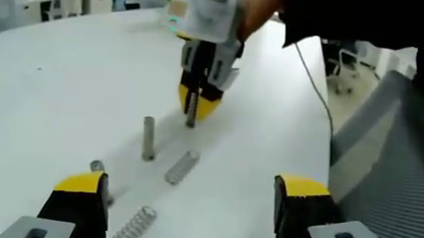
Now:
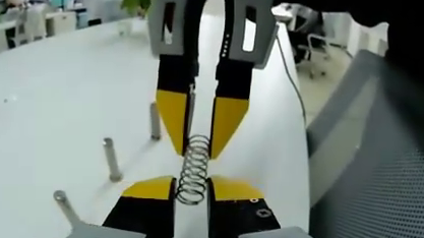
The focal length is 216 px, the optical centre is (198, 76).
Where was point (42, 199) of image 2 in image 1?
[69, 168]
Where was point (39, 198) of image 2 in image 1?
[65, 167]
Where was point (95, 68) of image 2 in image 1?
[132, 51]
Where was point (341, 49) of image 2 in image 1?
[369, 69]
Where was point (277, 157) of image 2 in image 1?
[300, 160]
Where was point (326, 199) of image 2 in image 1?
[339, 208]
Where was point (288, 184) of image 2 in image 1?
hidden
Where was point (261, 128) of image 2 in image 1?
[289, 131]
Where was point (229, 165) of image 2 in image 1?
[256, 160]
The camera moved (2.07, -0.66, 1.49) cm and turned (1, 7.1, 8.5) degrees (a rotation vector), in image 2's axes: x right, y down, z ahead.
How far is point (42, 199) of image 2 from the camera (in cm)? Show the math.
Match in image 1: (69, 168)
Lens distortion: too large to triangulate
Depth ≈ 16.6 cm
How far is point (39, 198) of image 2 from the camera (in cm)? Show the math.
Match in image 1: (65, 167)
Lens distortion: too large to triangulate
Depth ≈ 16.6 cm
